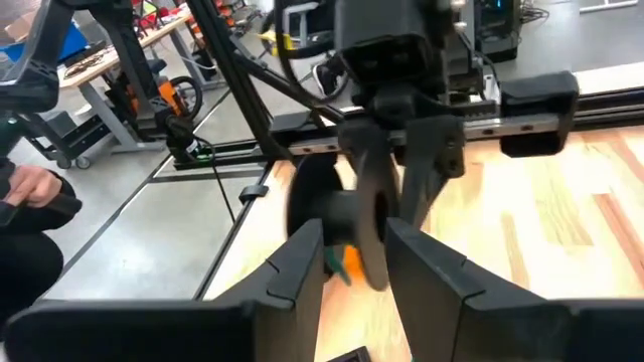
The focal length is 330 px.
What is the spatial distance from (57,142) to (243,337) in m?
3.677

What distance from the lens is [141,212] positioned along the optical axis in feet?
7.127

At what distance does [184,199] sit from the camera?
7.035ft

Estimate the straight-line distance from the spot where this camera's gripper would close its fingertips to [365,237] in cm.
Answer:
3.4

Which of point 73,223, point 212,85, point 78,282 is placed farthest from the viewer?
point 212,85

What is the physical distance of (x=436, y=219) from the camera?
456 millimetres

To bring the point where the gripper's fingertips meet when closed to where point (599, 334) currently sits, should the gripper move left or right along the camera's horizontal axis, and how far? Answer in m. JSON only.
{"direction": "right", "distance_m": 0.019}

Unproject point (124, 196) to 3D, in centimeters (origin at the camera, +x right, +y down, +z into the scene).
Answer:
(-146.6, 13.1, 241.6)

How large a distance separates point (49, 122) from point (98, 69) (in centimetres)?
103.8

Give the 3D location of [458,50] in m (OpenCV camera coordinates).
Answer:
(0.196, -0.183, 0.460)

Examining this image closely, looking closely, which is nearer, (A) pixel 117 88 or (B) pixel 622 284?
(B) pixel 622 284

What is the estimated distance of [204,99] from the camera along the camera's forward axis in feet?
11.549

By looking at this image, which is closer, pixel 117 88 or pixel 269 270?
pixel 269 270

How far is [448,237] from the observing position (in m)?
0.429

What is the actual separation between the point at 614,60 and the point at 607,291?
232.9cm

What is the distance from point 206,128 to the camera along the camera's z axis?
2.962m

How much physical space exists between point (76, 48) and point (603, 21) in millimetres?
4211

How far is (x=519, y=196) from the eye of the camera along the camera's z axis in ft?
1.452

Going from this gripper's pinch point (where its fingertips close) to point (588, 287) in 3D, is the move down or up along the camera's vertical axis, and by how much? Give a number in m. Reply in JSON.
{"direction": "down", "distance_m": 0.093}

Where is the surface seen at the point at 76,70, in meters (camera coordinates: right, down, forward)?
(-1.924, -0.856, 2.546)

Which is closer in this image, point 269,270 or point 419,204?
point 269,270

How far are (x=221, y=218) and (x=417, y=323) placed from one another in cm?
189.6

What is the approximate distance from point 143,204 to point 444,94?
95.79 inches

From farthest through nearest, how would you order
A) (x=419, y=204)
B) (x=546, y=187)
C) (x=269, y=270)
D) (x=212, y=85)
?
(x=212, y=85) > (x=546, y=187) > (x=419, y=204) > (x=269, y=270)

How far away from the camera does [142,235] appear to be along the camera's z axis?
1.969 m

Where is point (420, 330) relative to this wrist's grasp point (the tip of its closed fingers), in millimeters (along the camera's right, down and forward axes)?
(13, 17, -33)

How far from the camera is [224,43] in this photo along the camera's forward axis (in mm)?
548
